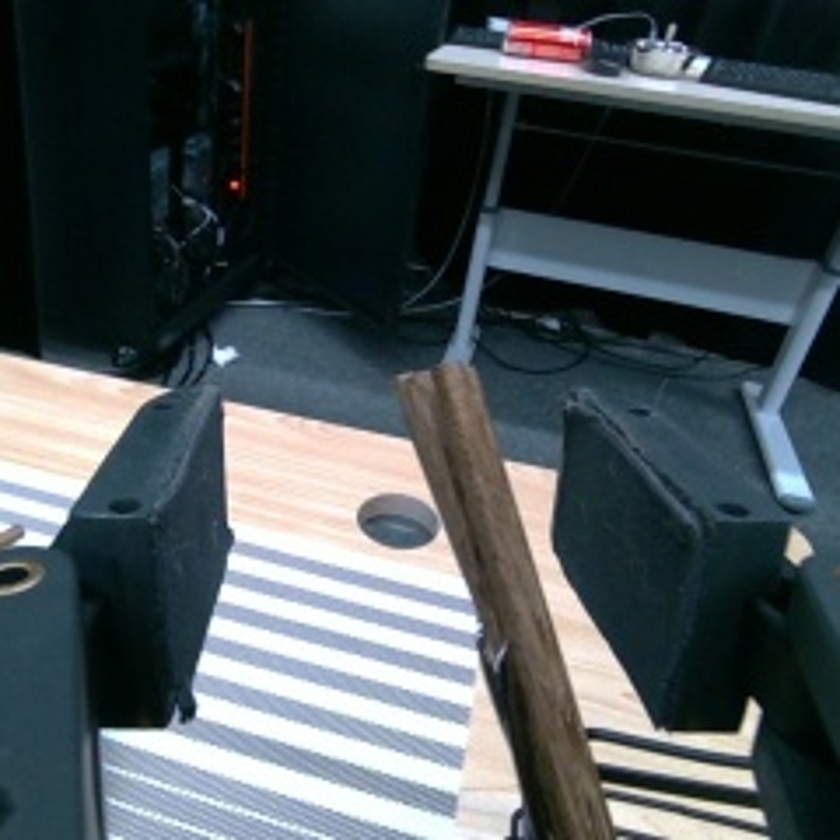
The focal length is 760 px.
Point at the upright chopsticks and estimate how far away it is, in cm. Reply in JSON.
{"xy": [491, 579], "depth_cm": 18.0}
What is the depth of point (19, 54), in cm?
124.0
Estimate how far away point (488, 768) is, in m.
0.329
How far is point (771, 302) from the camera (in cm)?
167.6
